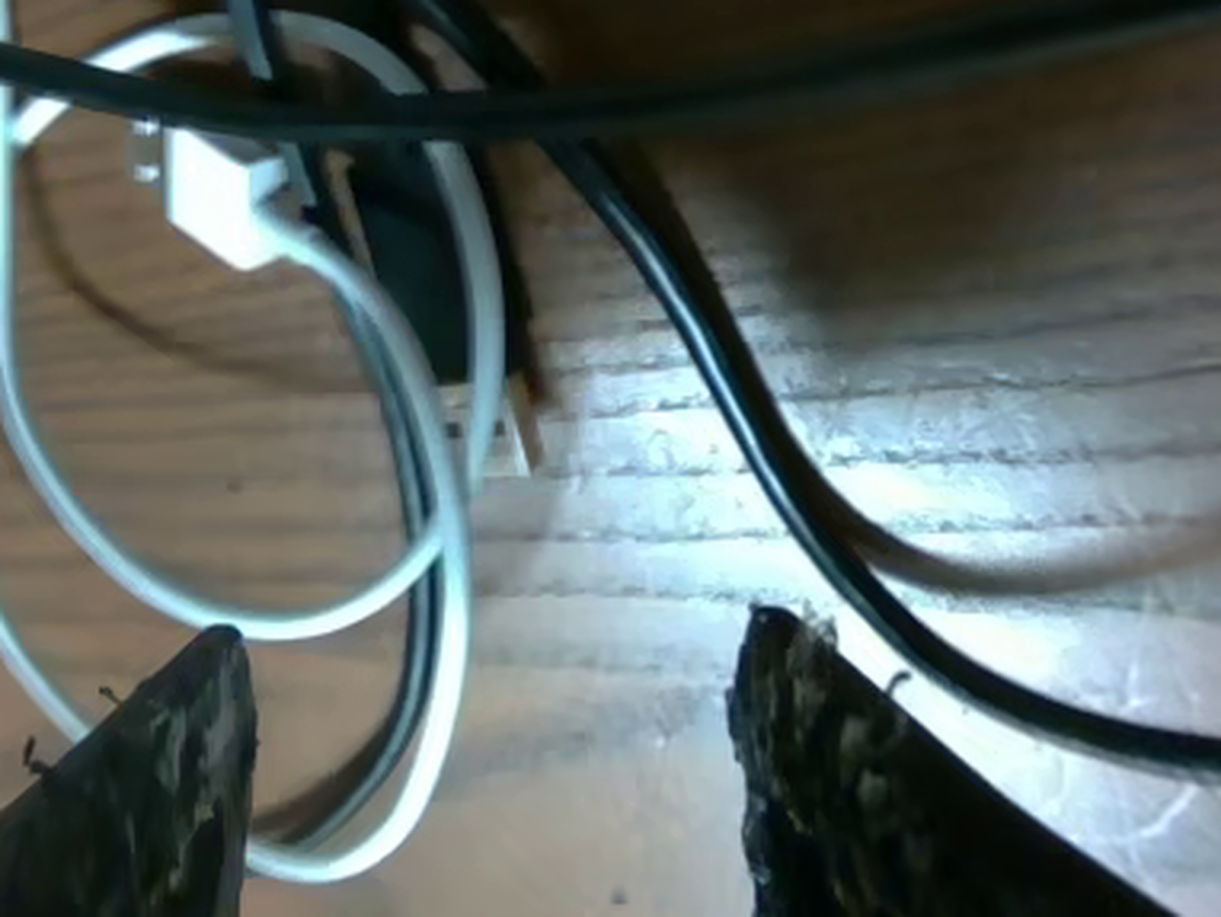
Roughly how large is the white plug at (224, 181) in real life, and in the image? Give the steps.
Actual span ≈ 1.3 cm
Edge pixels: (214, 249), (232, 138)
Apparent span = sqrt((232 - 214)^2 + (249 - 138)^2) = 112 px
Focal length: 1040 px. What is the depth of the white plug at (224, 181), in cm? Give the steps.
Distance = focal length * actual span / apparent span = 1040 * 1.3 / 112 = 12.1 cm
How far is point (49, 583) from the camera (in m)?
0.170
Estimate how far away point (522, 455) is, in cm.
13.0
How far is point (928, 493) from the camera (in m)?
0.114
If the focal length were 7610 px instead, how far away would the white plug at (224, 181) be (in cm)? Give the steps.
Distance = focal length * actual span / apparent span = 7610 * 1.3 / 112 = 88.3 cm
